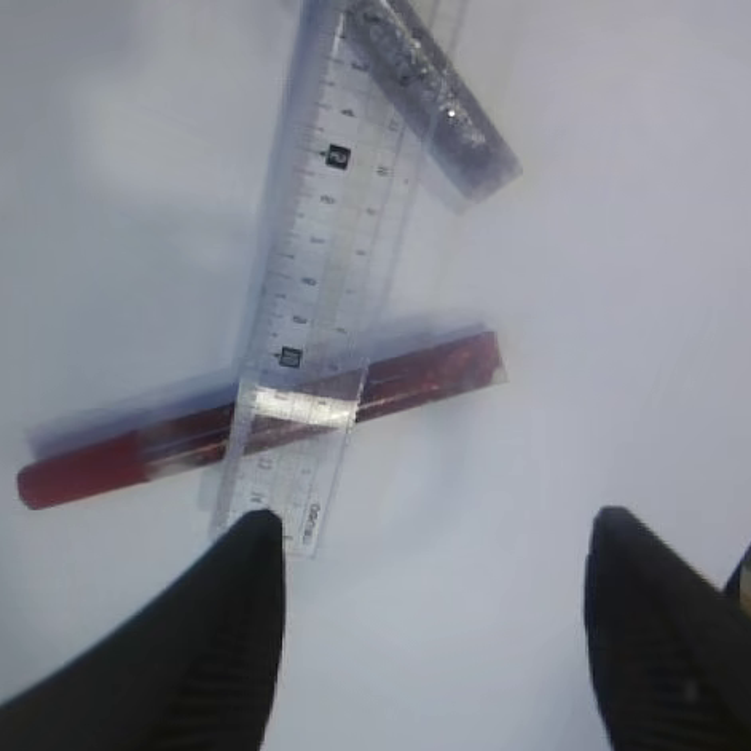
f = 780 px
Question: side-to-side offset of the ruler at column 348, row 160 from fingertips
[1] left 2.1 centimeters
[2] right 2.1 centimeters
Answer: 1

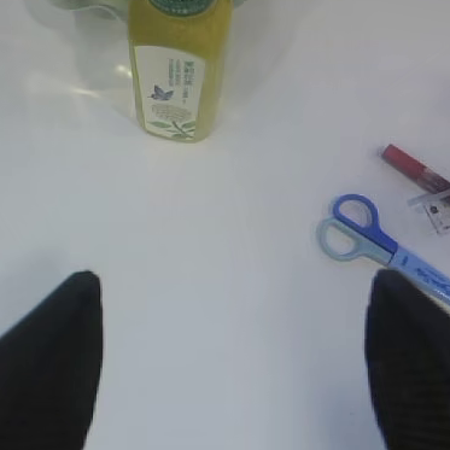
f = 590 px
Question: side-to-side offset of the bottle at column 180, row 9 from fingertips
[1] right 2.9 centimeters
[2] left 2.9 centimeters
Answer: 2

